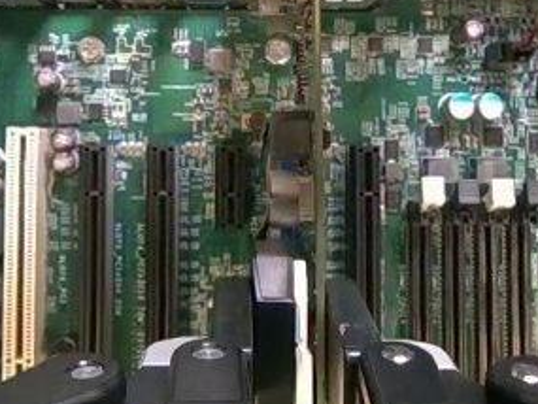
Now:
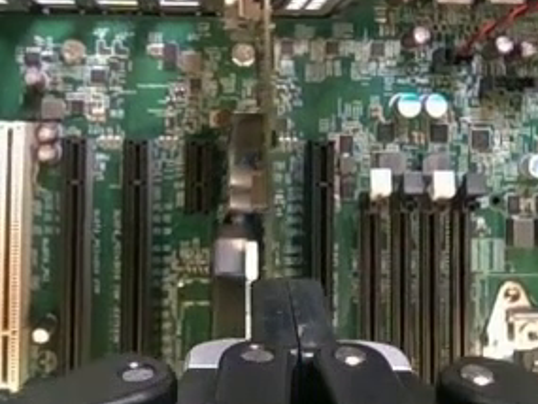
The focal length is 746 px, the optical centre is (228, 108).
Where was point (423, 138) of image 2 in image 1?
[476, 142]
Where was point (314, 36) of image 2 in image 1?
[354, 32]
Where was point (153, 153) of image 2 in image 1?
[180, 161]
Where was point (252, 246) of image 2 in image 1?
[299, 264]
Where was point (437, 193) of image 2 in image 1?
[495, 203]
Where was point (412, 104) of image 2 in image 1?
[464, 105]
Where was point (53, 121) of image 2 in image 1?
[70, 127]
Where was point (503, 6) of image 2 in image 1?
out of view
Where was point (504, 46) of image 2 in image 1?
out of view
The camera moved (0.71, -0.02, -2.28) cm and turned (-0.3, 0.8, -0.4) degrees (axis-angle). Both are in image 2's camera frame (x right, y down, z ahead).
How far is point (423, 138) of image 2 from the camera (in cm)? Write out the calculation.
Same point in image 1: (476, 142)
Lens distortion: small
Corrected for the turn = (476, 142) rotated by (0.3, -0.8, 0.4) degrees = (464, 140)
Disparity in x = 464 − 423 = 41 px
Pixels from centre = 464 − 228 = 236 px
Depth = (focal length × move right − pixels from centre × move ahead) / disparity = (746 × 0.71 − 236 × (-2.28)) / 41 = (529.66 − (-538.08)) / 41 = 1067.74 / 41 = 26.0 cm
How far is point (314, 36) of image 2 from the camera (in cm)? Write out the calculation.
Same point in image 1: (354, 32)
Lens distortion: small
Corrected for the turn = (354, 32) rotated by (0.3, -0.8, 0.4) degrees = (344, 29)
Disparity in x = 344 − 314 = 30 px
Pixels from centre = 344 − 228 = 116 px
Depth = (focal length × move right − pixels from centre × move ahead) / disparity = (746 × 0.71 − 116 × (-2.28)) / 30 = (529.66 − (-264.48)) / 30 = 794.14 / 30 = 26.5 cm
